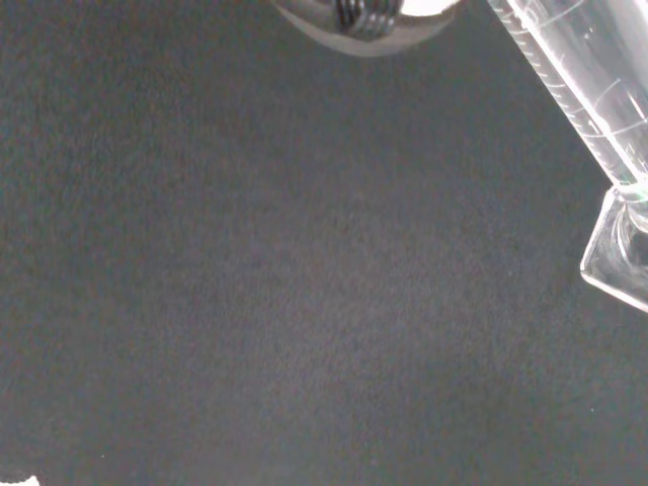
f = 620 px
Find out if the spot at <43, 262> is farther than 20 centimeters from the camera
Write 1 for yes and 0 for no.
1

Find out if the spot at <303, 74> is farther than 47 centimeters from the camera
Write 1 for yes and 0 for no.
0

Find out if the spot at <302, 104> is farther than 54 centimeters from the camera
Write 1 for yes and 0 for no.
0

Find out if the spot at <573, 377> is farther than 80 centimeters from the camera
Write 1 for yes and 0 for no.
0

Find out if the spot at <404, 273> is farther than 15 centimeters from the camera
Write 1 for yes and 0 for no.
1

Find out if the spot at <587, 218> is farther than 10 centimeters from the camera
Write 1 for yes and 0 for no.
1

